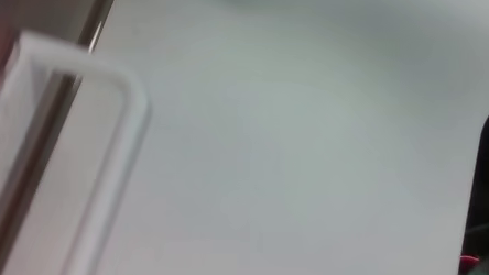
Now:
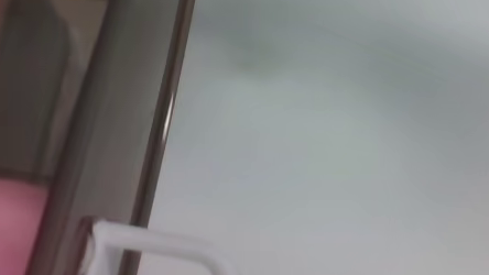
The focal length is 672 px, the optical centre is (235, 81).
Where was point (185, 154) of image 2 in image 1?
[140, 82]
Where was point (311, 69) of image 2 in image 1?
[272, 18]
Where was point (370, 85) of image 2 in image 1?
[327, 39]
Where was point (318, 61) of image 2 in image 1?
[280, 10]
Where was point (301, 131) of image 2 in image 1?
[254, 74]
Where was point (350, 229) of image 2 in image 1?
[289, 169]
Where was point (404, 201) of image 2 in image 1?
[344, 150]
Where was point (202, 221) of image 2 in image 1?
[147, 146]
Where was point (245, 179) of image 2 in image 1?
[194, 112]
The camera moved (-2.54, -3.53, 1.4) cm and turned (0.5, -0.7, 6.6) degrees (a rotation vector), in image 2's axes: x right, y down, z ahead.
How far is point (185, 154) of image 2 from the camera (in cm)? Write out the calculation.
Same point in image 1: (140, 82)
Lens distortion: small
With the camera's turn undone = (140, 82) rotated by (-0.5, 0.7, -6.6) degrees = (149, 98)
Parallax in y = 98 - 154 = -56 px
Pixels from centre = 98 - 81 = 17 px
Depth = (focal length * move down - pixels from centre * move ahead) / parallax = (672 * (-3.53) - 17 * 1.4) / (-56) = (-2372.16 - 23.8) / (-56) = -2395.96 / (-56) = 42.8 cm
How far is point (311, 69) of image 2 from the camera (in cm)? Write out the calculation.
Same point in image 1: (272, 18)
Lens distortion: small
With the camera's turn undone = (272, 18) rotated by (-0.5, 0.7, -6.6) degrees = (273, 20)
Parallax in y = 20 - 69 = -49 px
Pixels from centre = 20 - 81 = -61 px
Depth = (focal length * move down - pixels from centre * move ahead) / parallax = (672 * (-3.53) - (-61) * 1.4) / (-49) = (-2372.16 - (-85.4)) / (-49) = -2286.76 / (-49) = 46.7 cm
